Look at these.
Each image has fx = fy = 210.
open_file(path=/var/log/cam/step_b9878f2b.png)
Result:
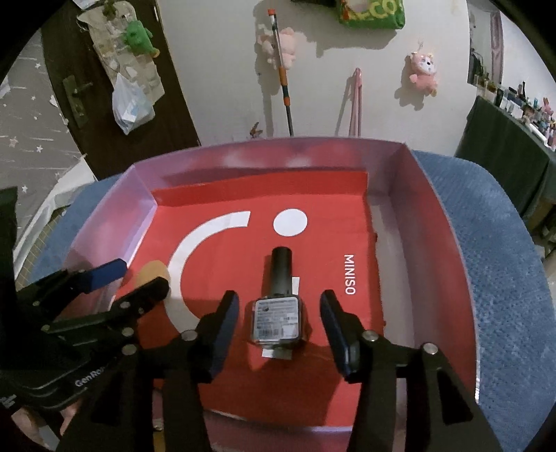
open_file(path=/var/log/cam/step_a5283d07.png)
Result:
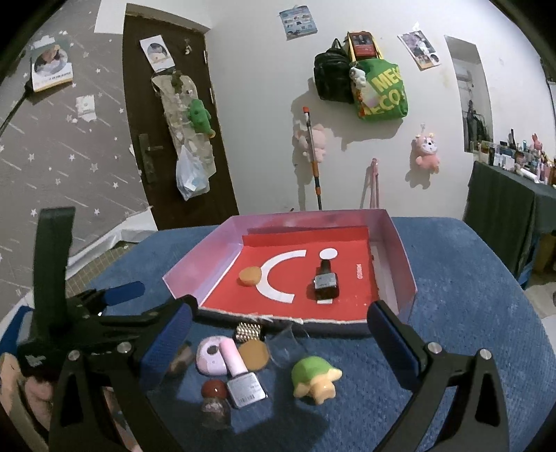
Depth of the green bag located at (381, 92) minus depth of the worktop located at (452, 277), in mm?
It's 606 millimetres farther away.

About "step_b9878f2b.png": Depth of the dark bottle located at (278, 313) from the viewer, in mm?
I'd estimate 131 millimetres.

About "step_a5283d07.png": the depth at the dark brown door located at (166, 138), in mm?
The camera is 962 millimetres from the dark brown door located at (166, 138).

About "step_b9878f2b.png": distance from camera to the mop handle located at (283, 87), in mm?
It's 851 millimetres away.

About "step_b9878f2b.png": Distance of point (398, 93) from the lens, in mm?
Close to 827 millimetres.

